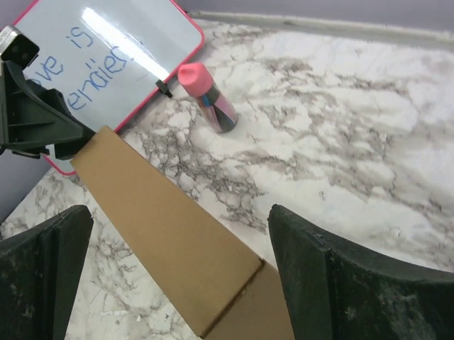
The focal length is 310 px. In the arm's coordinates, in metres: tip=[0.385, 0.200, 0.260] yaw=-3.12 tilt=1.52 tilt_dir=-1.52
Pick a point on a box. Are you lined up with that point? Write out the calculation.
Box: at (220, 285)
Where the gripper would land, going straight down: (234, 256)
Offset right in the picture ≈ -0.012 m
Offset up in the picture ≈ -0.016 m
Picture right, in the arm's axes = (cos(yaw), sin(yaw)) = (cos(-3.12), sin(-3.12)) = (-1.000, -0.022)
Picture up, in the arm's axes = (-sin(yaw), cos(yaw)) = (0.022, -1.000)
Move = offset right × picture right + offset up × picture up = -0.012 × (-1.000, -0.022) + (-0.016) × (0.022, -1.000) = (0.012, 0.016) m
New position = tip + move = (0.385, 0.200) + (0.012, 0.016) = (0.397, 0.216) m
Distance to move = √(0.012² + 0.016²) = 0.02000 m
Lined up (within 0.02 m)? 0.02000 ≥ 0.02, so no
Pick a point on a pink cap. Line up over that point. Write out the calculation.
Pink cap: at (195, 78)
Where the gripper would land, going straight down: (234, 256)
Offset right in the picture ≈ -0.052 m
Offset up in the picture ≈ 0.281 m
Picture right, in the arm's axes = (cos(yaw), sin(yaw)) = (cos(-3.12), sin(-3.12)) = (-1.000, -0.022)
Picture up, in the arm's axes = (-sin(yaw), cos(yaw)) = (0.022, -1.000)
Move = offset right × picture right + offset up × picture up = -0.052 × (-1.000, -0.022) + 0.281 × (0.022, -1.000) = (0.058, -0.280) m
New position = tip + move = (0.385, 0.200) + (0.058, -0.280) = (0.443, -0.080) m
Distance to move = √(0.058² + (-0.280)²) = 0.286 m
Lined up to begin with (within 0.02 m)? 0.286 ≥ 0.02, so no
